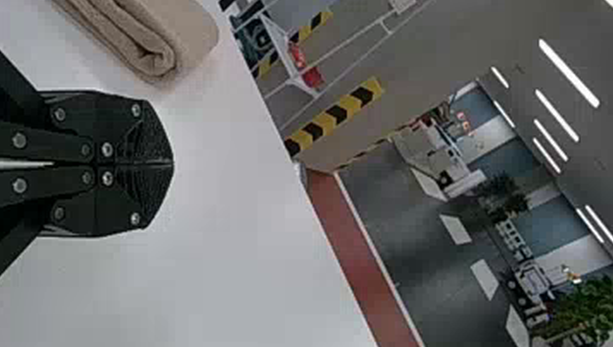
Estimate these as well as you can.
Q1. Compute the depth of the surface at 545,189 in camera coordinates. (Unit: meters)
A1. The depth is 11.227 meters.

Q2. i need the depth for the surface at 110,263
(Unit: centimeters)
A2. Estimated at 24.7 centimeters.

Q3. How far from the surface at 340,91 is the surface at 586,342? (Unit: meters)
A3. Roughly 7.672 meters.

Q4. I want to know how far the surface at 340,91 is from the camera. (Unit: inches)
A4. Roughly 89.0 inches from the viewpoint.

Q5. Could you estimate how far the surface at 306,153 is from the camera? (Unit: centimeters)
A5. Close to 253.7 centimeters.

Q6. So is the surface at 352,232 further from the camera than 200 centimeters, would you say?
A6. yes

